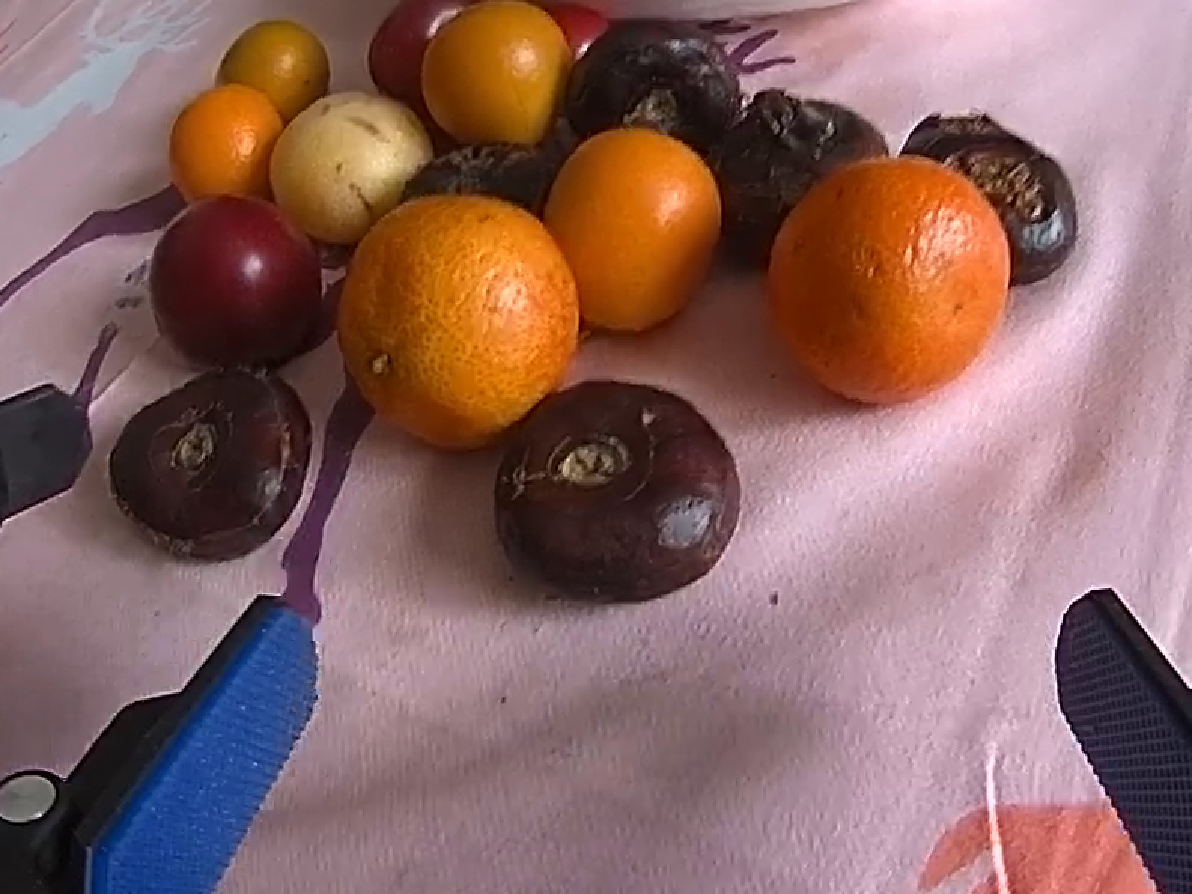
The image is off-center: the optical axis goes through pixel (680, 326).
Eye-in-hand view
Output the position of the dark chestnut relative to the camera: x, y, z in inches, axes x right, y down, z forward. (-0.5, 0.9, 5.8)
